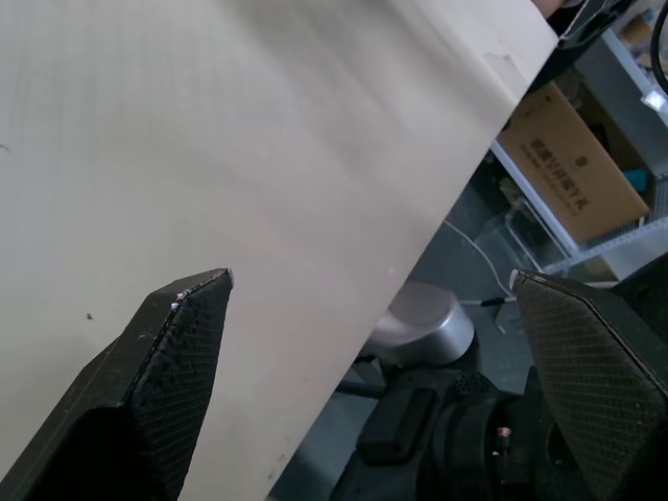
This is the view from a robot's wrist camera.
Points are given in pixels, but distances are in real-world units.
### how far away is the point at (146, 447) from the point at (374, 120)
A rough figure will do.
0.22 metres

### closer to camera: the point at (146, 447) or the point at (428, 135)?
the point at (146, 447)

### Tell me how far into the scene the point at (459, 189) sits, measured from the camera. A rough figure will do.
0.28 metres

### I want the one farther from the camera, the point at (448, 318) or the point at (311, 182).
the point at (448, 318)

